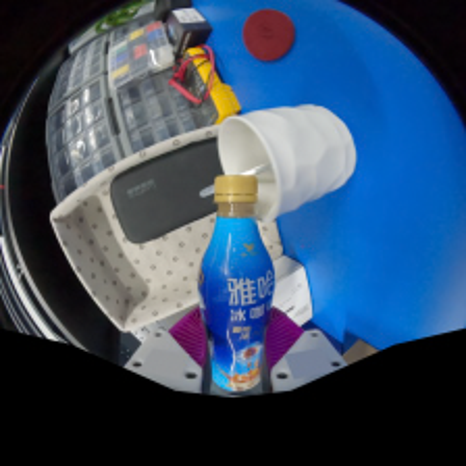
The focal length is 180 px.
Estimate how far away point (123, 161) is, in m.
0.20
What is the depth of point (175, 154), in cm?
22.7
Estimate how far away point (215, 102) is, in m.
0.22
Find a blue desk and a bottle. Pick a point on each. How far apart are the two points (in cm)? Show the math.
Blue desk: at (385, 209), depth ≈ 11.6 cm
Bottle: at (238, 292), depth ≈ 9.6 cm
Offset in the image plane ≈ 14.1 cm
Depth offset = 11.6 - 9.6 = 2.0 cm
Distance = sqrt(offset in the image plane^2 + depth offset^2) = sqrt(14.1^2 + 2.0^2) = 14.2 cm
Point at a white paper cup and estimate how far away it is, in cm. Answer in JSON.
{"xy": [292, 154], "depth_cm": 9.2}
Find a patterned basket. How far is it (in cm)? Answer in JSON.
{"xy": [105, 246], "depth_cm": 27.9}
